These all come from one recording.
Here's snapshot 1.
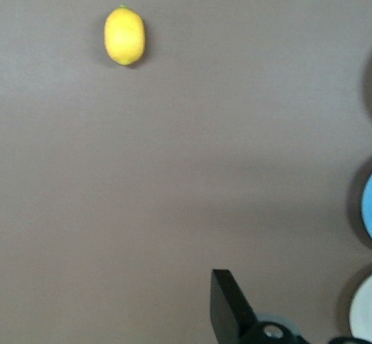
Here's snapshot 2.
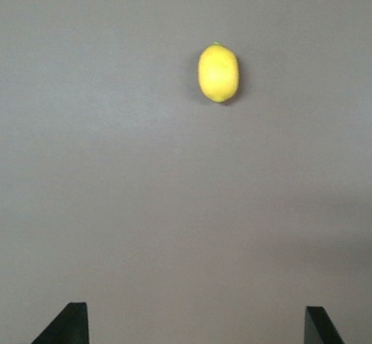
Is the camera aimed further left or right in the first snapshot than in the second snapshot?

right

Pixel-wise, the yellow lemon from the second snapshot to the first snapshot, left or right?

left

